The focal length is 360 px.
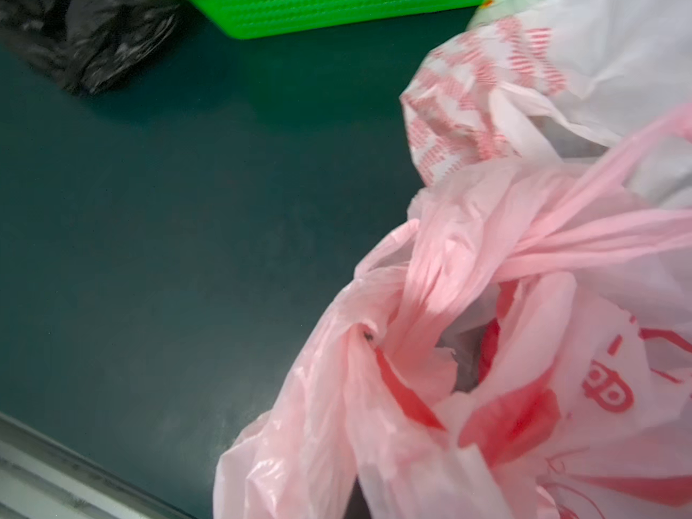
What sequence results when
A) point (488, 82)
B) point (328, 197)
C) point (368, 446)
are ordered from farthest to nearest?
1. point (328, 197)
2. point (488, 82)
3. point (368, 446)

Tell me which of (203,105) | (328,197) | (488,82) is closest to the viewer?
(488,82)

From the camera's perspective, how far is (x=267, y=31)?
0.375 meters

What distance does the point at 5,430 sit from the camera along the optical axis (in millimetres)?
350

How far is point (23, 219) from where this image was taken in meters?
0.407

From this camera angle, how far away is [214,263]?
0.342 meters

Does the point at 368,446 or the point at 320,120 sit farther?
the point at 320,120

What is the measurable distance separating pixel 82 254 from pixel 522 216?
0.415 meters

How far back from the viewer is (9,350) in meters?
0.372

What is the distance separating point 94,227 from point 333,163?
25.2 centimetres

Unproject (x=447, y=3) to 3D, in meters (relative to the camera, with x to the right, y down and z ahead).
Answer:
(0.098, -0.225, 0.336)

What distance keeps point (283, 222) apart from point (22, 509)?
1.044 ft

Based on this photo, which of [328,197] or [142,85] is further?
[142,85]

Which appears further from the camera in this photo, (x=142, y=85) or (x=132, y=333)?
(x=142, y=85)

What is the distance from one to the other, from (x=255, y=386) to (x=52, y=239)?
26.8 cm

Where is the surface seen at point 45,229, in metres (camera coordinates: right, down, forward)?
(-0.308, -0.028, 0.397)

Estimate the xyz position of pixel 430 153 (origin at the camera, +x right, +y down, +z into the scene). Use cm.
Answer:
(7.2, -8.2, 29.4)

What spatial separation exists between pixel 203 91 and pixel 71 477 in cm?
35.6

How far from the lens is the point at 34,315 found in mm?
375

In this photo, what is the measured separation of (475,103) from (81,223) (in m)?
0.393

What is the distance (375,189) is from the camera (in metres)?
0.322

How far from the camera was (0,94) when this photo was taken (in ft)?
1.515

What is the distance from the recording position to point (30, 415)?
13.77 inches
